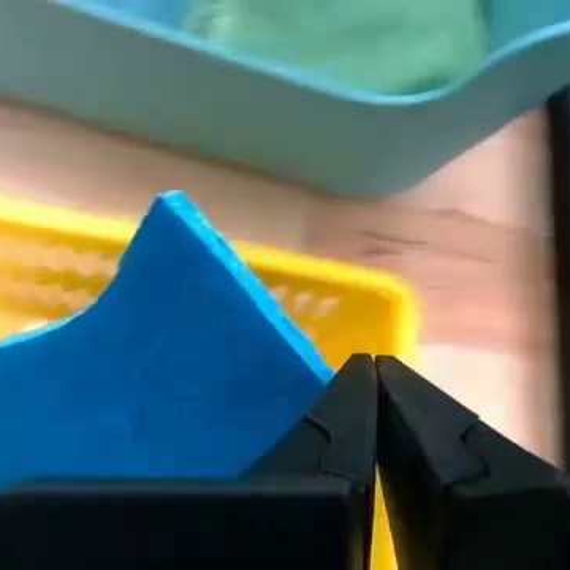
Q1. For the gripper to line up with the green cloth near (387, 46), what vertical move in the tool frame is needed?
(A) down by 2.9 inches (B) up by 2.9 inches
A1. (B)

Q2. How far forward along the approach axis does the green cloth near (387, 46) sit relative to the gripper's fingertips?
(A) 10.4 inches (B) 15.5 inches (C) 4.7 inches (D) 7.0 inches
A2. (C)

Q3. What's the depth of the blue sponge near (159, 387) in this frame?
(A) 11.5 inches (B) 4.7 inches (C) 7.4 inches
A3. (B)

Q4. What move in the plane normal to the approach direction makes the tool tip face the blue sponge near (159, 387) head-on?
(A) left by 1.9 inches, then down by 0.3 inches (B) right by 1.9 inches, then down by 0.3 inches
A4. (A)

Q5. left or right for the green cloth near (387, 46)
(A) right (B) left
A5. (A)

